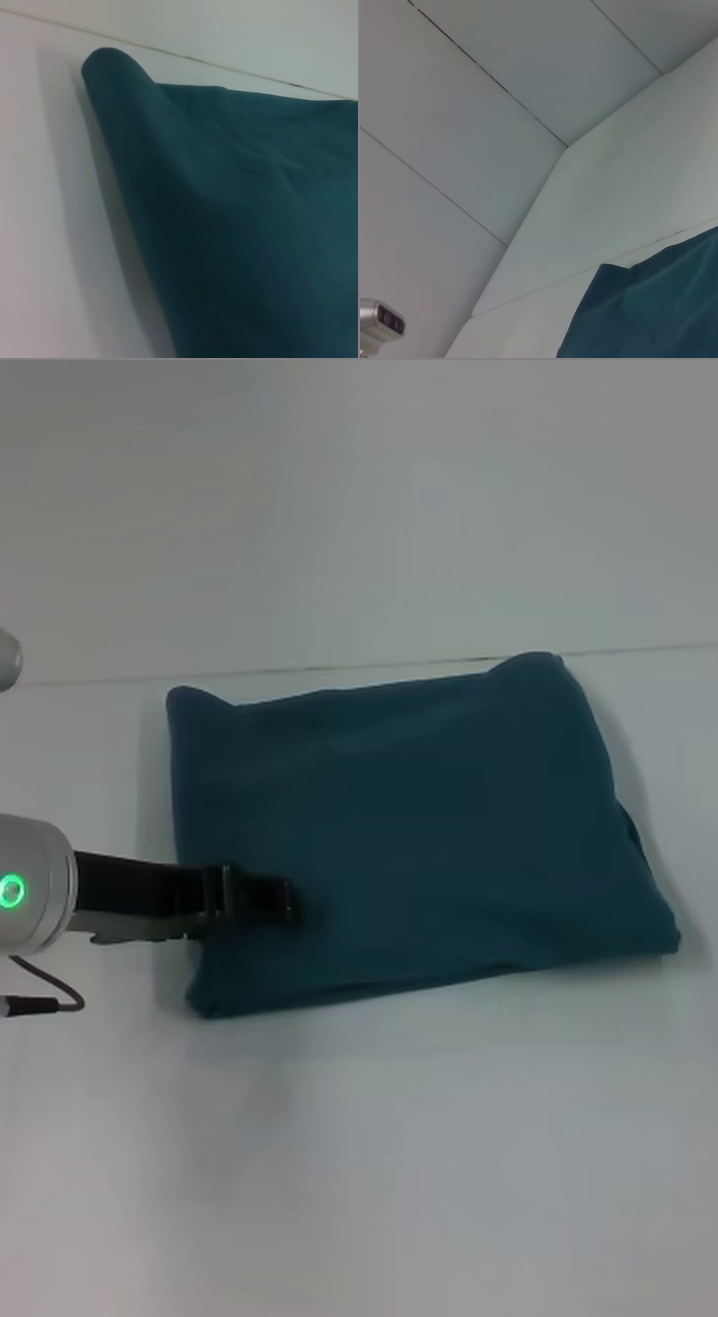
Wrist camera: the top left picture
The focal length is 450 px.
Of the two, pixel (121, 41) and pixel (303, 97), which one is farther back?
pixel (303, 97)

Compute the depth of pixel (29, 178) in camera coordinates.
211 millimeters

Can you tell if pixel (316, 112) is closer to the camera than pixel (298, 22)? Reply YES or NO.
YES

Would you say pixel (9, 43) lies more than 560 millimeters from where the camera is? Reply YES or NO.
NO

